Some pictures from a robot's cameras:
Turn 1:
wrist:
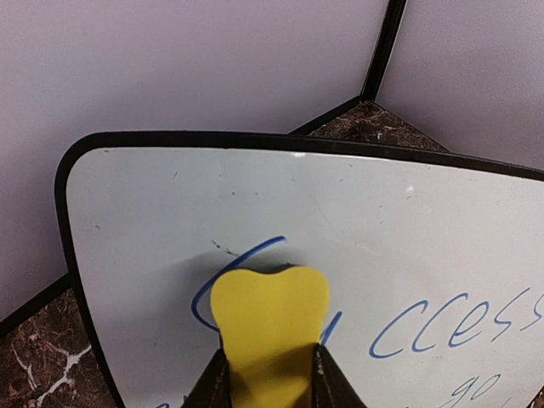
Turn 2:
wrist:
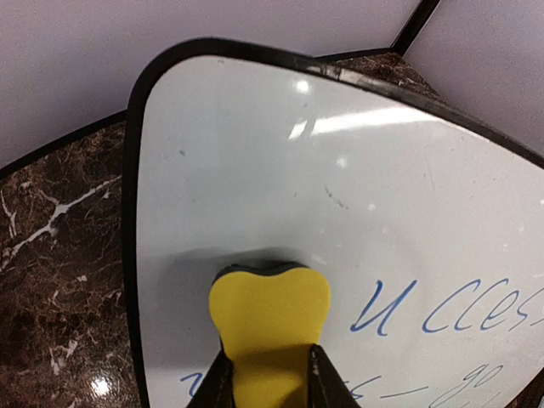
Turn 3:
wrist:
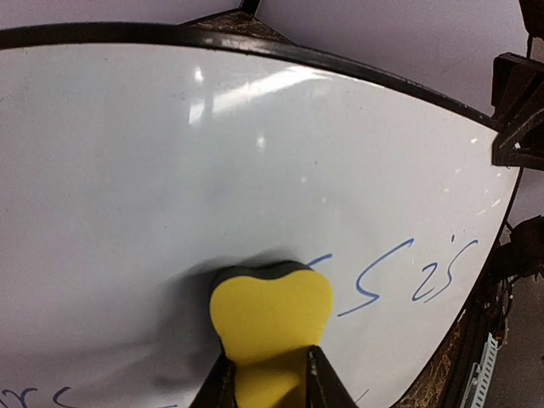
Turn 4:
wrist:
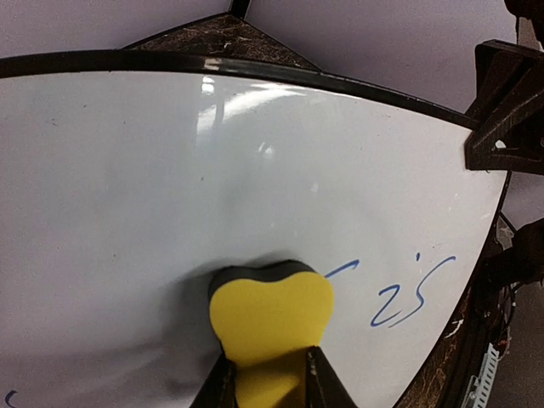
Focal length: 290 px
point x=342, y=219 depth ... 4 inches
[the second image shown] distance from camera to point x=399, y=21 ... 22 inches
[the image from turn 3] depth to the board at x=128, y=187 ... 3 inches
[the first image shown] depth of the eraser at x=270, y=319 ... 3 inches
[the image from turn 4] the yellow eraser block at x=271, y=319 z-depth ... 3 inches
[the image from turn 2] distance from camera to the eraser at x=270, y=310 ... 3 inches
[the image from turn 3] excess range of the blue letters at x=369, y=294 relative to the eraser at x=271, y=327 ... 2 inches
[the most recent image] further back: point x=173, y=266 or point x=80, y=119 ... point x=173, y=266
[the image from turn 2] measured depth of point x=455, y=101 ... 23 inches
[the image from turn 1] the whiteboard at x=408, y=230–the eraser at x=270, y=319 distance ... 3 inches
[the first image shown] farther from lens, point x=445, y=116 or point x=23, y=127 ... point x=445, y=116
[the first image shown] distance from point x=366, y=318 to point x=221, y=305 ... 3 inches
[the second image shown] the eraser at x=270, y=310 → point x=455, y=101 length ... 29 inches
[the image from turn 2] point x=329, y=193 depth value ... 4 inches
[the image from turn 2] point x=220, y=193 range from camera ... 4 inches
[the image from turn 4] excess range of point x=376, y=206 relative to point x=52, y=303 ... 1 inch
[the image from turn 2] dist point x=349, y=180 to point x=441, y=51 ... 28 inches
